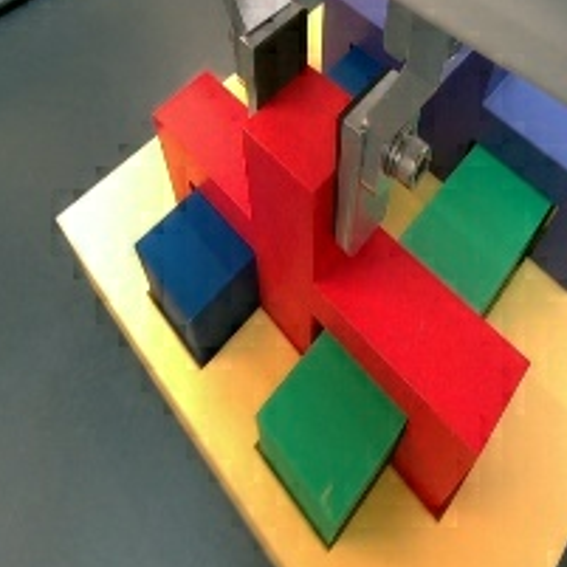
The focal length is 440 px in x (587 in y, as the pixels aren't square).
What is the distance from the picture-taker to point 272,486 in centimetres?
16.3

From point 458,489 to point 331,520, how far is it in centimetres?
5.9

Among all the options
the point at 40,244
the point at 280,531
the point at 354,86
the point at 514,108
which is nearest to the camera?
the point at 280,531

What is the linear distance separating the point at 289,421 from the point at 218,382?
1.79 inches

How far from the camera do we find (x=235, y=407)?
0.575 feet

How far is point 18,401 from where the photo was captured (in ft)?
0.77

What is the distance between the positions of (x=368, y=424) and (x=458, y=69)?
0.12 m

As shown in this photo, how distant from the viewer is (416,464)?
0.501 feet

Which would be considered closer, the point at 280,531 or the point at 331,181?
the point at 331,181

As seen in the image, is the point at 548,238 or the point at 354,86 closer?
the point at 548,238

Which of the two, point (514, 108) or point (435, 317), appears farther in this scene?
point (514, 108)

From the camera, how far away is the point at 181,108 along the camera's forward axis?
0.18m

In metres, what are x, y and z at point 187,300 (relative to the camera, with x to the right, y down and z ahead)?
(-0.036, 0.005, 0.165)

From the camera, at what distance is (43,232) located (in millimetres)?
278

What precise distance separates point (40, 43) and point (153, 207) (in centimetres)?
22.0

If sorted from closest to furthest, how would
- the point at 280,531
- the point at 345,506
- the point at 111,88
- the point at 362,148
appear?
the point at 362,148 → the point at 345,506 → the point at 280,531 → the point at 111,88

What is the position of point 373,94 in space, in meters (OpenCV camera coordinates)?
(0.023, -0.036, 0.111)

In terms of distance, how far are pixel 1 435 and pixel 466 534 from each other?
0.731 feet

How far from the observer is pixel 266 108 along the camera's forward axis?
13.2cm

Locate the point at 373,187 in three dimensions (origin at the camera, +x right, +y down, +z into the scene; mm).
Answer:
(25, -20, 121)

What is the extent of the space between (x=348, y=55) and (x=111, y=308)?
14.8cm

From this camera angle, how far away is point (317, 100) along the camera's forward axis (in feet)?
0.43

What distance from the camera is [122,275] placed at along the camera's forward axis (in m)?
0.20
